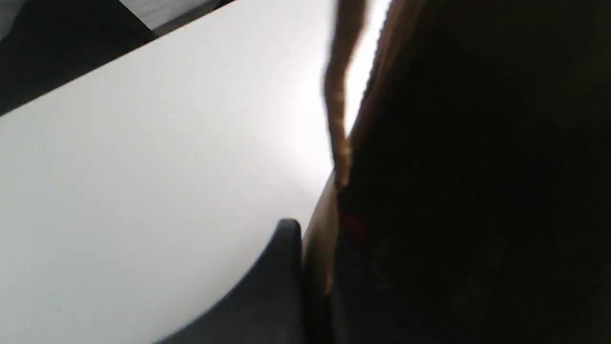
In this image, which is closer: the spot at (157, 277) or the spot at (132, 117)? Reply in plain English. Looking at the spot at (157, 277) and the spot at (132, 117), what sits nearer the lens is the spot at (157, 277).
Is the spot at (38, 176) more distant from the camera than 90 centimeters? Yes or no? no
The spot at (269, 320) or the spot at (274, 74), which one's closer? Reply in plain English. Comparing the spot at (274, 74) and the spot at (269, 320), the smaller distance from the camera belongs to the spot at (269, 320).
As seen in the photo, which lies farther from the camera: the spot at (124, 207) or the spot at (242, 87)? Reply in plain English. Between the spot at (242, 87) and the spot at (124, 207), the one that lies farther from the camera is the spot at (242, 87).
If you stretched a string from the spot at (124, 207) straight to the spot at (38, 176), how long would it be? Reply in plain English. The distance from the spot at (124, 207) to the spot at (38, 176) is 7.9 centimeters.
